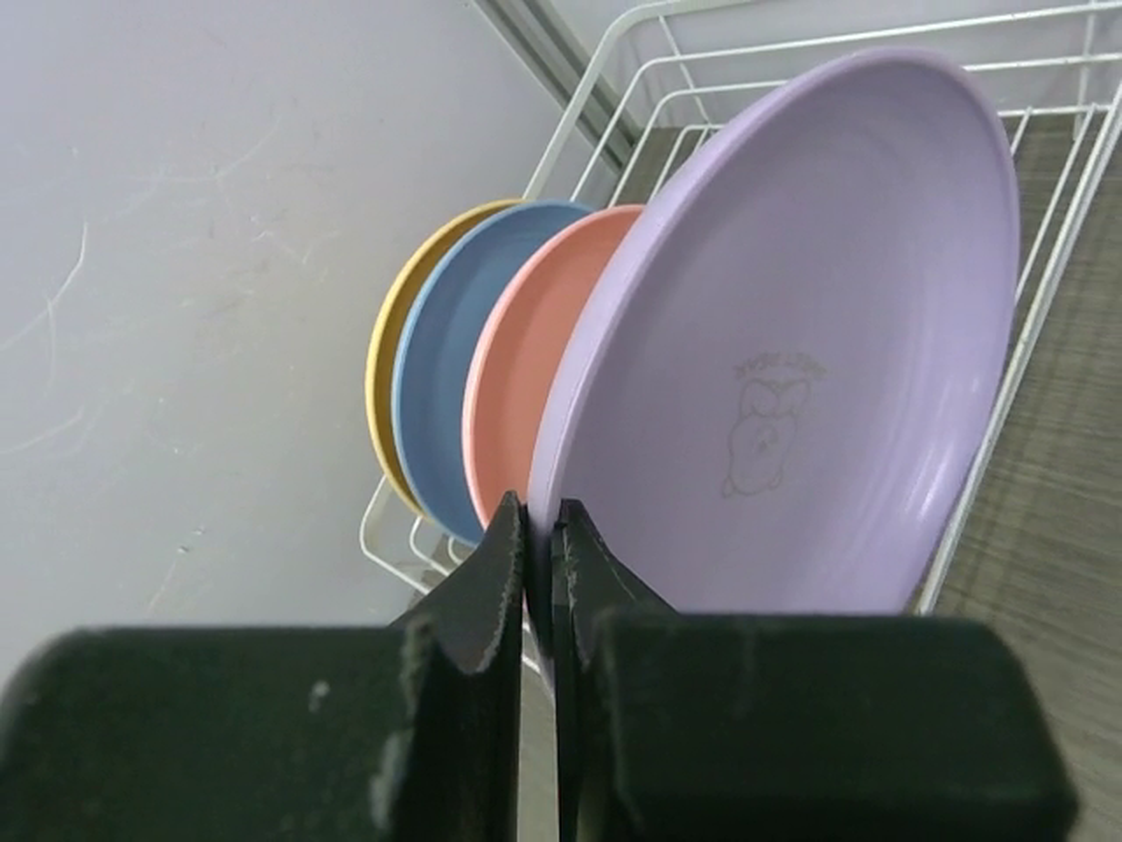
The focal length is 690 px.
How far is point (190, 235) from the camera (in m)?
0.391
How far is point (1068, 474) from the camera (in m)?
0.319
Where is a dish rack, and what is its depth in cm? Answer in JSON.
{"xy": [684, 62], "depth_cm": 48.0}
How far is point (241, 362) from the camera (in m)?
0.429
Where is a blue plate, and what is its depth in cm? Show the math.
Pixel: (468, 279)
Edge pixels: (419, 502), (518, 206)
Apparent size = √((518 − 419)² + (502 − 206)²) = 312 px
Actual size ≈ 15.8 cm
Depth = focal length × actual size / apparent size = 690 × 15.8 / 312 = 34.9 cm
